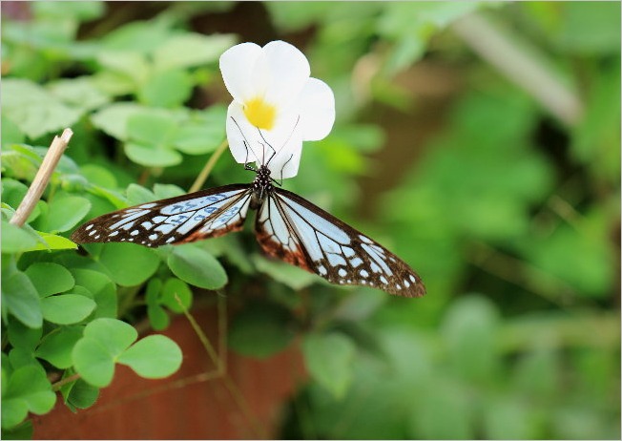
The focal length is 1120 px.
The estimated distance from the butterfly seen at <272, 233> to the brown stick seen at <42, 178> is 6.8 centimetres.
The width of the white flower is 3.6 centimetres.
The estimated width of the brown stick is 0.3 centimetres.
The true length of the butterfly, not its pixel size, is 9.3 centimetres.
